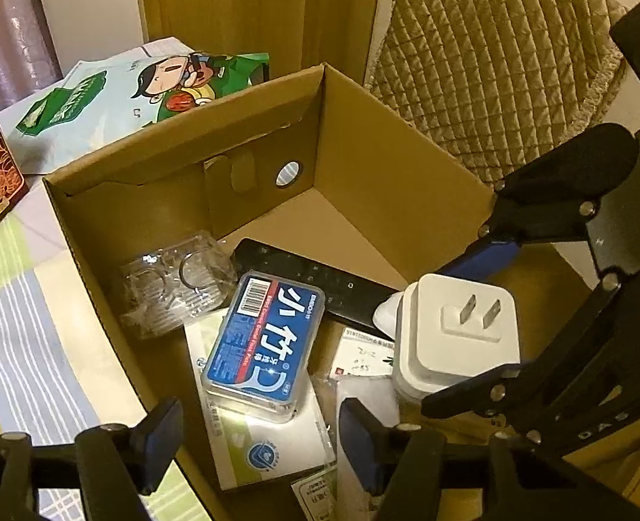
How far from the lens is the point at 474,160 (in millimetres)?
754

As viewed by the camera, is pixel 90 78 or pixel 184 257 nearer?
pixel 184 257

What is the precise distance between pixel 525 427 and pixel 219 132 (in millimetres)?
243

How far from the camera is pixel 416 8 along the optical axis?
27.31 inches

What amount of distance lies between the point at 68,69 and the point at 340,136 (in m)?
1.13

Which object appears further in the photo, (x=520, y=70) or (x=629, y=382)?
(x=520, y=70)

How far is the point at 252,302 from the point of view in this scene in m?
0.27

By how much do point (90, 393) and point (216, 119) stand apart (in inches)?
8.09

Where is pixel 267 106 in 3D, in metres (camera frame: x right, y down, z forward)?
(-0.034, -0.105, 0.294)

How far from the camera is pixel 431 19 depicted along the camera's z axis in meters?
0.69

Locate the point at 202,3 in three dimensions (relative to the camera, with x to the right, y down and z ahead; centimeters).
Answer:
(-16.3, -39.0, 58.6)

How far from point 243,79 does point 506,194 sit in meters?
0.26

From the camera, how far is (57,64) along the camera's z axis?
114.5cm

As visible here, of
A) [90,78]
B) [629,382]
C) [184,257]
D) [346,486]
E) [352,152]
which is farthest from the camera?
[90,78]

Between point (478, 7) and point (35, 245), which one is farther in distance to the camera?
point (478, 7)

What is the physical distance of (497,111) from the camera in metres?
0.68

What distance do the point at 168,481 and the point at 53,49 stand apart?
4.461ft

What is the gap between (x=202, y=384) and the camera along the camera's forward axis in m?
0.24

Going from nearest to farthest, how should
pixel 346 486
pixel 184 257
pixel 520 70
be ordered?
pixel 346 486, pixel 184 257, pixel 520 70

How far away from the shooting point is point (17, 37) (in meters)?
1.00

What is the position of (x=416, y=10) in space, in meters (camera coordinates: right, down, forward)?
(0.180, -0.439, 0.699)

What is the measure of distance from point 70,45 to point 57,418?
1.05 meters

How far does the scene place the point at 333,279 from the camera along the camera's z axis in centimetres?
33.2
